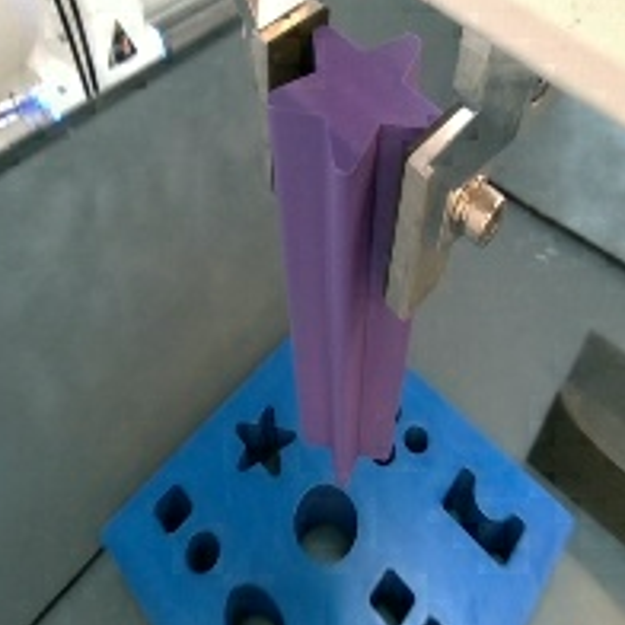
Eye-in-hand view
Out of point (412, 601) and point (304, 20), the one further from the camera is point (412, 601).
Straight-line distance, point (97, 240) to point (575, 154): 491 mm.
By my estimate, point (1, 575) is 337 mm from the camera.
